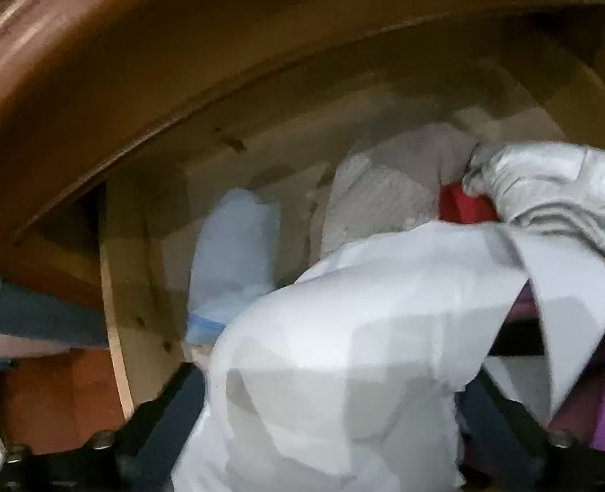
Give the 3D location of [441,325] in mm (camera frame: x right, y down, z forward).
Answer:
(42, 24, 97)

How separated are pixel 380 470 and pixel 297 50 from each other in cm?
14.4

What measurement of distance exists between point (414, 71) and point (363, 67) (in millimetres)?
50

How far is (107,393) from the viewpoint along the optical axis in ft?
1.769

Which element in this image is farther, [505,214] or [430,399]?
[505,214]

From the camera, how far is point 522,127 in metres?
0.226

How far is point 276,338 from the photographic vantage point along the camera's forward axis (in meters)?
0.104

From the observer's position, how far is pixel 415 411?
0.306ft

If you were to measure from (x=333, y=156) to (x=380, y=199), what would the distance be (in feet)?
0.266

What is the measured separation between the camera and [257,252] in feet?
0.668

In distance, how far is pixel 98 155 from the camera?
119 mm

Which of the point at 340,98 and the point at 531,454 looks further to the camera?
the point at 340,98

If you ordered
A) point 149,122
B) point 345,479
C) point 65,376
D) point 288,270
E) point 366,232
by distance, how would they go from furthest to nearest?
1. point 65,376
2. point 288,270
3. point 366,232
4. point 149,122
5. point 345,479

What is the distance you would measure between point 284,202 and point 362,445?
190 millimetres

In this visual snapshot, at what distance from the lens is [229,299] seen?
196mm

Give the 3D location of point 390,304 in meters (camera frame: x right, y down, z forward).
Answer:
(0.026, 0.018, 0.102)

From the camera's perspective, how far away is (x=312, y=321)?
10.4 centimetres

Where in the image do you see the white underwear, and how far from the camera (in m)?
(335, 397), 0.097 m
